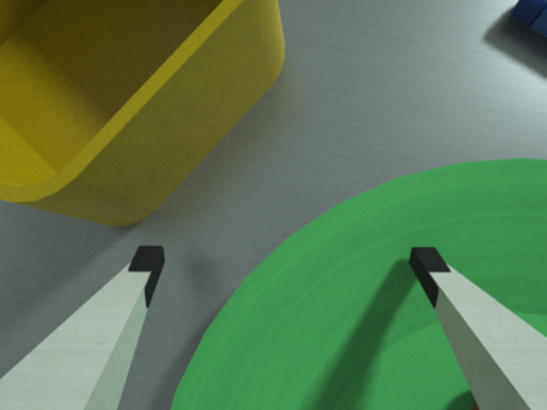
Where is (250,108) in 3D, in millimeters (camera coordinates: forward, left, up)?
(193, 10, 40)

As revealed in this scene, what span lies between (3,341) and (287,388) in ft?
0.389

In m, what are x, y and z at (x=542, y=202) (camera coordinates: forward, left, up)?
(0.159, -0.093, 0.001)

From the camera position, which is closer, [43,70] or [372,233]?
[372,233]

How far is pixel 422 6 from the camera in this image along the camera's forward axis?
0.192 meters

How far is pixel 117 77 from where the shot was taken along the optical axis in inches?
7.80

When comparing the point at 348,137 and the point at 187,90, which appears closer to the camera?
the point at 187,90

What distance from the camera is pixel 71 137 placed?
0.196m

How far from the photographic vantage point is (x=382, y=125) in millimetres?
186

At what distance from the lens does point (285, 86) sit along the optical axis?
193 millimetres

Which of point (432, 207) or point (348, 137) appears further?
point (348, 137)

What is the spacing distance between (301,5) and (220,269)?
117mm

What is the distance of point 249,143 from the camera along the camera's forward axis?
19.1 cm

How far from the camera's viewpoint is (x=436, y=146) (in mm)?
183

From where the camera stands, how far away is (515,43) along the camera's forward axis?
0.186 m

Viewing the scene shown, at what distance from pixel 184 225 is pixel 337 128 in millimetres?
74
